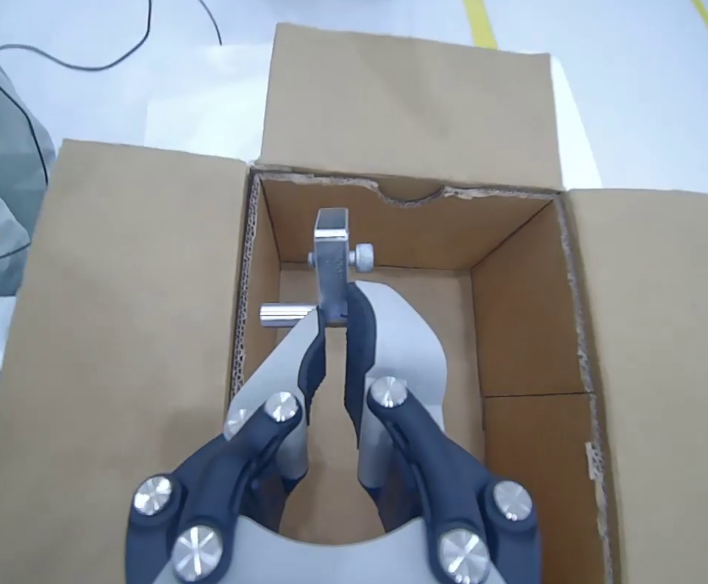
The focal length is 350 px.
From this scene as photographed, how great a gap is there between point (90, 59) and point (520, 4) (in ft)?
5.47

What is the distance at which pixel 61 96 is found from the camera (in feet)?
3.50

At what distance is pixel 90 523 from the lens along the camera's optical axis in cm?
16.3

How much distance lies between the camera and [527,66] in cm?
28.9

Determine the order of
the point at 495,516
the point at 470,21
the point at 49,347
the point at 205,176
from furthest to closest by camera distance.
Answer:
the point at 470,21 → the point at 205,176 → the point at 49,347 → the point at 495,516

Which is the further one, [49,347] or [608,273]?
[608,273]

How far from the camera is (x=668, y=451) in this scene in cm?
20.3

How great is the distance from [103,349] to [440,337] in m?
0.30

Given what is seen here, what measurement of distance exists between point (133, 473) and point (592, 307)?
0.30 metres

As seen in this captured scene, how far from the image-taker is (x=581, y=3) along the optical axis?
151.4cm

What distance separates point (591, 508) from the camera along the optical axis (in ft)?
0.68

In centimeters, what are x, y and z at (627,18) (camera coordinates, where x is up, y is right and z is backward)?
(122.4, 122.1, -152.1)

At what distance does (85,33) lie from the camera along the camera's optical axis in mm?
1159

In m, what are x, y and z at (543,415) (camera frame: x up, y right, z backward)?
(-0.095, 0.146, -0.265)

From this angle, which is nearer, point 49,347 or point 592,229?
point 49,347

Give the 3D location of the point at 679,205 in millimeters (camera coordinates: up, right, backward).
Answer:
(65, 243, -256)

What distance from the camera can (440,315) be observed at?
0.39 m

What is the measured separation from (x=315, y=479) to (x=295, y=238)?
0.23m

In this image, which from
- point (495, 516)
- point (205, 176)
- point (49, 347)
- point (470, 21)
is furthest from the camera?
point (470, 21)

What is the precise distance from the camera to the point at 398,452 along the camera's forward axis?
3.02 inches

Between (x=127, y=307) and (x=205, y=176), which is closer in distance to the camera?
(x=127, y=307)

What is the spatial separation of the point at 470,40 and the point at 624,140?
27.24 inches

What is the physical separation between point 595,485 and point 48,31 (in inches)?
72.84
